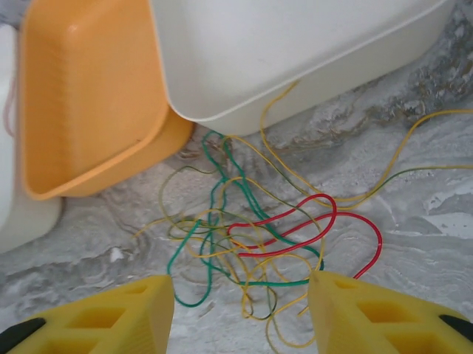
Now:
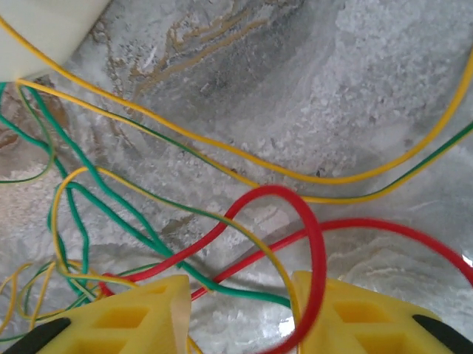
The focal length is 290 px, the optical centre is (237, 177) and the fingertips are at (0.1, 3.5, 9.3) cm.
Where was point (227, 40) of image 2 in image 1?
[314, 147]
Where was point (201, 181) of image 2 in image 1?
[287, 193]
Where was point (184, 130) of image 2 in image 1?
[290, 169]
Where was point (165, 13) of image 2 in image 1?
[294, 132]
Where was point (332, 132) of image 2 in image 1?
[343, 185]
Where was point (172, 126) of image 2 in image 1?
[286, 167]
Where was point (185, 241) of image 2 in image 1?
[272, 215]
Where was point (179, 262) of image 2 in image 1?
[267, 223]
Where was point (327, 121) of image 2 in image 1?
[342, 181]
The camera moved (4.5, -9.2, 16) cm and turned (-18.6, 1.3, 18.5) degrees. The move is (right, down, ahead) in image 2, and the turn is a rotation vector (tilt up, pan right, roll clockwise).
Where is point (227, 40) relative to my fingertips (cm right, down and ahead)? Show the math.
Same point in image 1: (314, 147)
Lens distortion: small
Corrected for the turn = (314, 147) rotated by (18.6, -1.3, -18.5) degrees = (284, 22)
Disparity in x = 284 - 227 = 57 px
Pixels from centre = 284 - 237 = 47 px
Depth = (focal length · move right - pixels from centre · move ahead) / disparity = (290 · 4.5 - 47 · 16) / 57 = (1305 - 752) / 57 = 553 / 57 = 9.7 cm
Right of the camera = (x - centre x) · depth / focal length = (227 - 237) · 9.7 / 290 = -0.3 cm
Down from the camera = (y - centre y) · depth / focal length = (40 - 177) · 9.7 / 290 = -4.6 cm
From the fingertips = (right, down, depth) - fingertips = (-0.3, -4.6, 9.7) - (0.1, 3.5, 9.3) = (-0.4, -8.1, 0.4) cm
Would the fingertips close on that exact spot? no
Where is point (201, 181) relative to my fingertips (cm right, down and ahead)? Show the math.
Same point in image 1: (287, 193)
Lens distortion: small
Corrected for the turn = (287, 193) rotated by (18.6, -1.3, -18.5) degrees = (269, 82)
Disparity in y = 82 - 181 = -99 px
Pixels from centre = 82 - 177 = -95 px
Depth = (focal length · move down - pixels from centre · move ahead) / disparity = (290 · (-9.2) - (-95) · 16) / (-99) = (-2668 - (-1520)) / (-99) = -1148 / (-99) = 11.6 cm
Right of the camera = (x - centre x) · depth / focal length = (201 - 237) · 11.6 / 290 = -1.4 cm
Down from the camera = (y - centre y) · depth / focal length = (181 - 177) · 11.6 / 290 = 0.2 cm
From the fingertips = (right, down, depth) - fingertips = (-1.4, 0.2, 11.6) - (0.1, 3.5, 9.3) = (-1.5, -3.3, 2.3) cm
Would the fingertips close on that exact spot? no
